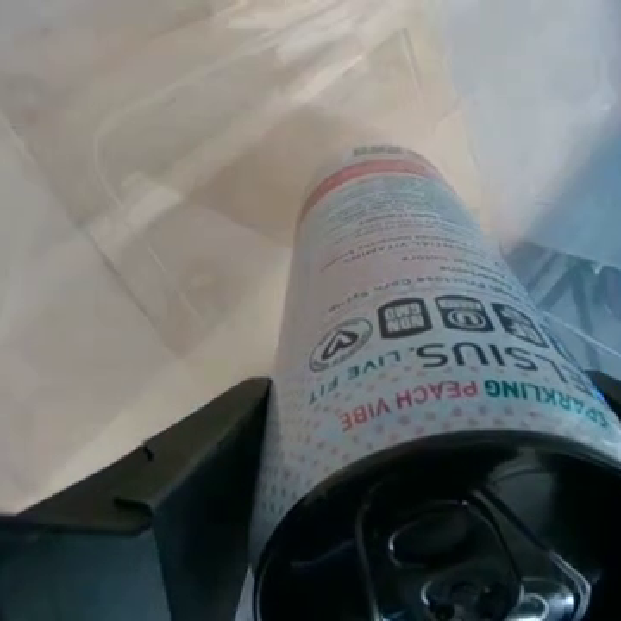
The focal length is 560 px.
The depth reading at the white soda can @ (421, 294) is 95 millimeters.
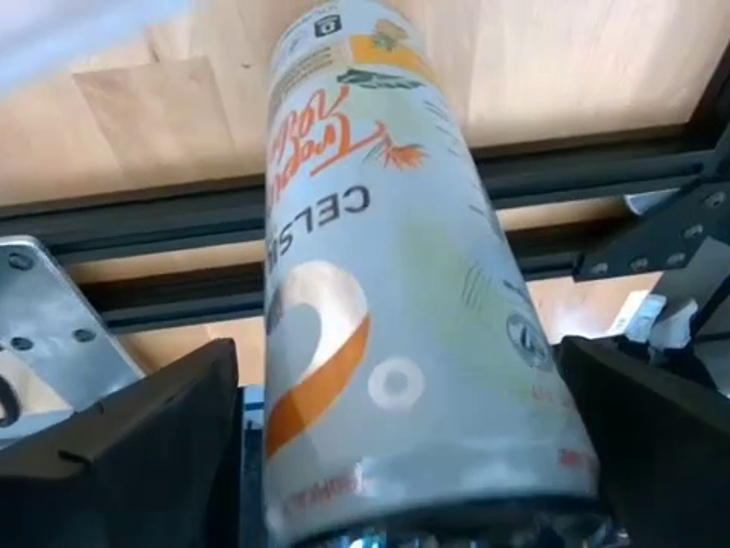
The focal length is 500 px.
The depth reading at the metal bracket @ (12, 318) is 220 millimeters.
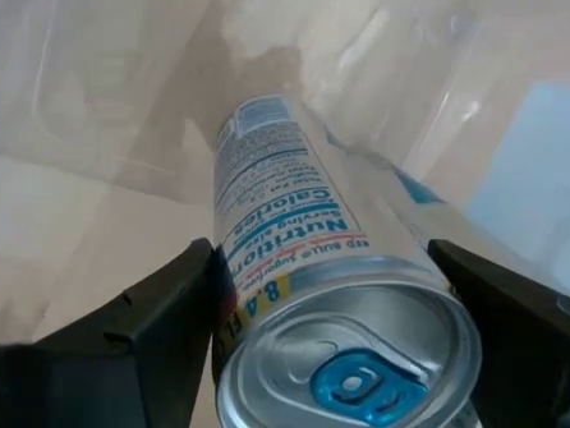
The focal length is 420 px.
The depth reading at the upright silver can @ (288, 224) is 90 millimeters.
